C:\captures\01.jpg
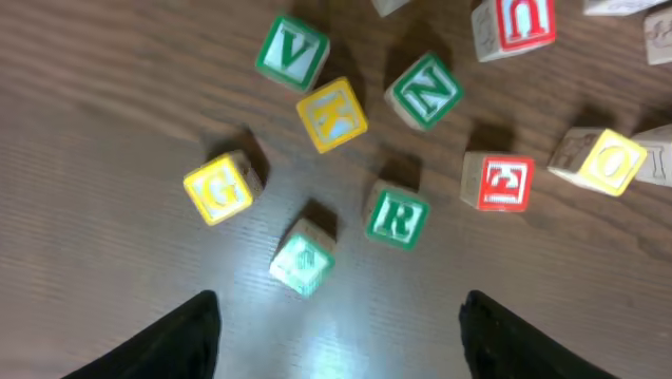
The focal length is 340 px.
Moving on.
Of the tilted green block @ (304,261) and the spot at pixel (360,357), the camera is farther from the spot at pixel (360,357).
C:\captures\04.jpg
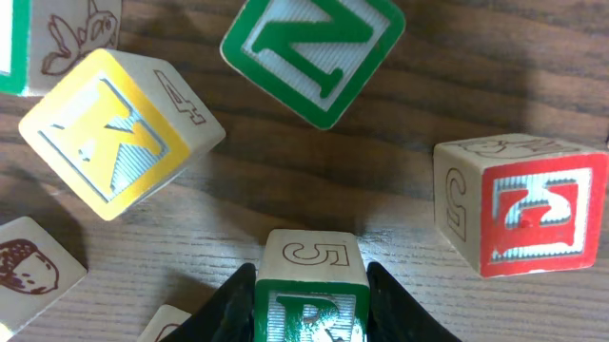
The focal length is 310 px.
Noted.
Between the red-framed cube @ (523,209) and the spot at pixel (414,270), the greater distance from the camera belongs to the spot at pixel (414,270).
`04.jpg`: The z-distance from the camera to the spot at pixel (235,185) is 4.1 in.
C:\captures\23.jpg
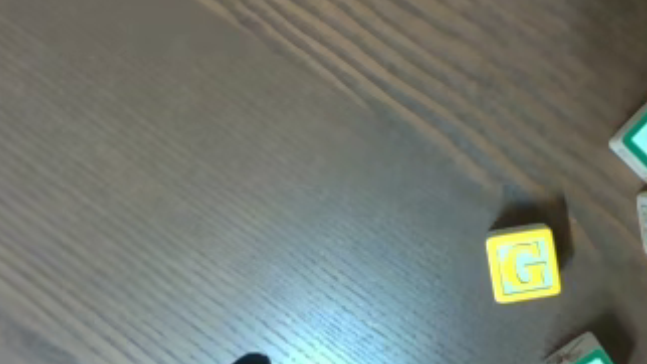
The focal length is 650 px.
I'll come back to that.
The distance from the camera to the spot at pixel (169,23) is 13.9 in.
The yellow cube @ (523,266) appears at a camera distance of 11.1 in.
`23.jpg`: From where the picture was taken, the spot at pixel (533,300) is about 12.2 in away.
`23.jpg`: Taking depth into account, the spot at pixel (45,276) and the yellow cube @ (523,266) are 9.7 in apart.
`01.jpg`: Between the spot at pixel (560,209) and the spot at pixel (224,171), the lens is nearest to the spot at pixel (224,171).
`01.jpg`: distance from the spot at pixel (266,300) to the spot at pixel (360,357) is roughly 3.2 in
